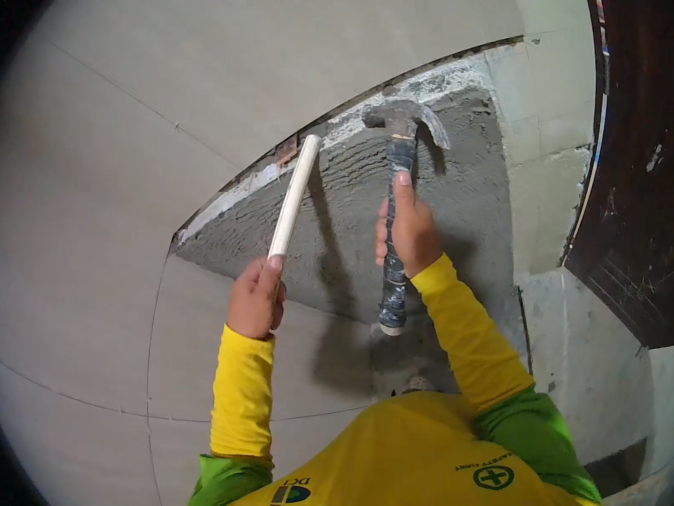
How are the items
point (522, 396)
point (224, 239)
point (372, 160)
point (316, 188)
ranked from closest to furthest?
point (522, 396) < point (372, 160) < point (316, 188) < point (224, 239)

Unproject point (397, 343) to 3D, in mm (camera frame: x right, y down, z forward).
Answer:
(340, 522, 1409)

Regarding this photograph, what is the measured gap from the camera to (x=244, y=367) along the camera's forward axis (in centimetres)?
29.1

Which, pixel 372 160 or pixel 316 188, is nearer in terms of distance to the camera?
pixel 372 160

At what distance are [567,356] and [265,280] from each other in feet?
4.49

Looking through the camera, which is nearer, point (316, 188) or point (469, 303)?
point (469, 303)

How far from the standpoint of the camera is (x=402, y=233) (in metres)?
0.29

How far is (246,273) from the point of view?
0.33 metres

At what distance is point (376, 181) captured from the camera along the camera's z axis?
1.419 ft

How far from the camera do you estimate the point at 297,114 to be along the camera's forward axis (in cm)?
37.4

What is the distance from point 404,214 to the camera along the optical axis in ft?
0.97

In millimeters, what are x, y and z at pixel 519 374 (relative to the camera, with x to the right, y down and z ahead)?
(238, 164, 256)

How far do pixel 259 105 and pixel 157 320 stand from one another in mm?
662

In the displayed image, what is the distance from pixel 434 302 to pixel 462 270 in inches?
23.34

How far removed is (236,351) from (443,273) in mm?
267

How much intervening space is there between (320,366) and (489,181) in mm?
1075

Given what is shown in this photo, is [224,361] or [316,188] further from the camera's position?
[316,188]

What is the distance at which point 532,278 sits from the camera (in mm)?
1030

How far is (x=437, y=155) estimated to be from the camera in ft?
1.23

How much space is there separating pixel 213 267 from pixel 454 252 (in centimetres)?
73.9

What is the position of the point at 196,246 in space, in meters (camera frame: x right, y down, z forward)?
(-0.408, -0.019, 0.677)

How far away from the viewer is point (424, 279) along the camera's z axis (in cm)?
30.0

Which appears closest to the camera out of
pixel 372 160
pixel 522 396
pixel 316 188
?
pixel 522 396
